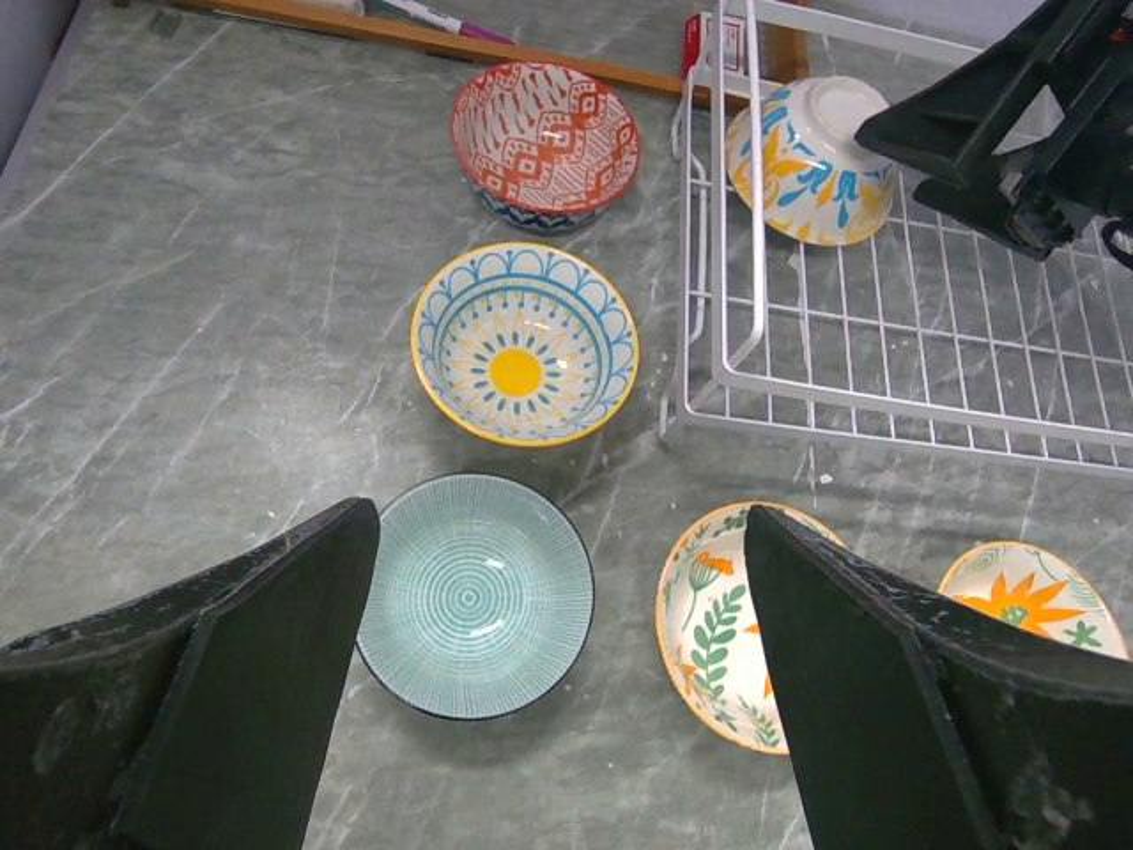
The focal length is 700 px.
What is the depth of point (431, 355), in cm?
37.2
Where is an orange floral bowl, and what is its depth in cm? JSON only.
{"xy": [544, 140], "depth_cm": 46.8}
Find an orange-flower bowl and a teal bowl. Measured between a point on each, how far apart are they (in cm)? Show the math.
Orange-flower bowl: pixel (710, 638), depth ≈ 38.2 cm
Teal bowl: pixel (478, 615), depth ≈ 35.8 cm
Offset across the image ≈ 12.7 cm
Depth offset = 38.2 − 35.8 = 2.4 cm
Straight-line distance = √(offset across the image² + depth offset²) = √(12.7² + 2.4²) = 12.9 cm
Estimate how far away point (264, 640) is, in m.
0.096
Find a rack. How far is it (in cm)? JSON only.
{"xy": [917, 337], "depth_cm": 49.3}
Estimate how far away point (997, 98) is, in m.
0.328
